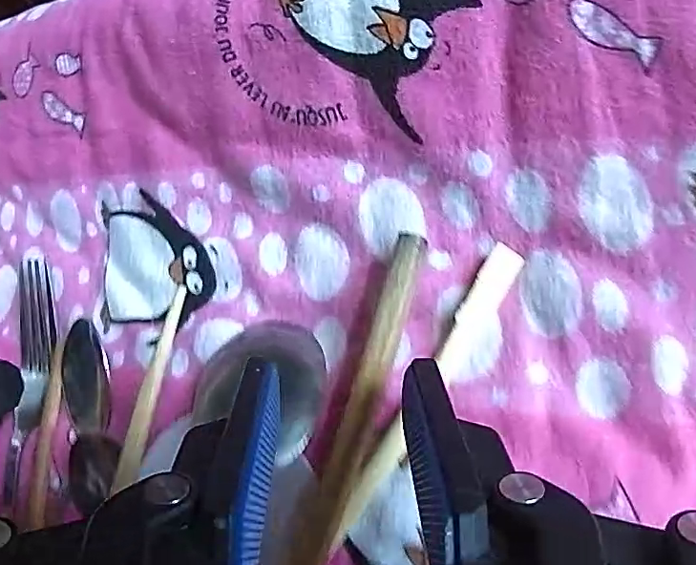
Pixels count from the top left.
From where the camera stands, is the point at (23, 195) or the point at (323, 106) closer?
the point at (323, 106)

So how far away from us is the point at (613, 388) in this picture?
13.2 cm

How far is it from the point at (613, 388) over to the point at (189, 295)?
12.9 cm

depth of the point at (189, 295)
18.6 cm

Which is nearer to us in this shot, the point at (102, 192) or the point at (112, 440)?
the point at (112, 440)

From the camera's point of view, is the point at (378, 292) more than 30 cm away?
nope

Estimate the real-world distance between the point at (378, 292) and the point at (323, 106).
5.5 cm

